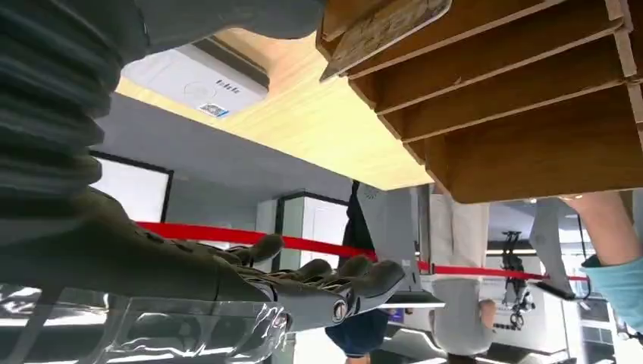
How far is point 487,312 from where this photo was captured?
2.205 m

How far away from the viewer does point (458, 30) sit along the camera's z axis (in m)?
0.138

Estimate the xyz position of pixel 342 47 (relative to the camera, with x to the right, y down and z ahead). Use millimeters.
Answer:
(9, -60, 143)

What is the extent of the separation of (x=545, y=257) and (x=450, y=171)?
133.33 inches

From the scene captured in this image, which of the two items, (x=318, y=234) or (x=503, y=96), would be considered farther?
(x=318, y=234)

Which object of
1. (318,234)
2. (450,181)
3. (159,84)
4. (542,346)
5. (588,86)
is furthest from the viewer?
(542,346)

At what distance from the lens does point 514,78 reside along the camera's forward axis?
16.0 cm

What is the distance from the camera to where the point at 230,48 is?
0.959ft

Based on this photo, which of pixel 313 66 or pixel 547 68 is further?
pixel 313 66

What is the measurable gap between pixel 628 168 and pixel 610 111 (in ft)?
0.111

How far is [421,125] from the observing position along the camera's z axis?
0.188m

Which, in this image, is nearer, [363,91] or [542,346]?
[363,91]

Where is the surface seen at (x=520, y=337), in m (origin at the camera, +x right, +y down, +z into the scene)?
(3.680, 2.827, 6.017)

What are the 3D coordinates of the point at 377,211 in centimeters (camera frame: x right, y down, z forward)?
(26.5, 13.1, 157.7)

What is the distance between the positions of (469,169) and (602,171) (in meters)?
0.067

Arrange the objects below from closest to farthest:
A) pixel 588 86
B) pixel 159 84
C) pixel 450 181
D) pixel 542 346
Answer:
1. pixel 588 86
2. pixel 450 181
3. pixel 159 84
4. pixel 542 346

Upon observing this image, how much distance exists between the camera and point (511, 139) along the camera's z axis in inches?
8.00

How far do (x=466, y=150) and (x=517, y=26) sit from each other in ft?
0.298

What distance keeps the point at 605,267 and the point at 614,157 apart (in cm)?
66.2

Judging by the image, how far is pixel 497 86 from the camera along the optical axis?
0.164 m

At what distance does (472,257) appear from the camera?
2356mm

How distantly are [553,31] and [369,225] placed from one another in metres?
1.494

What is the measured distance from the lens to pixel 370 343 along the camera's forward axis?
7.148 ft
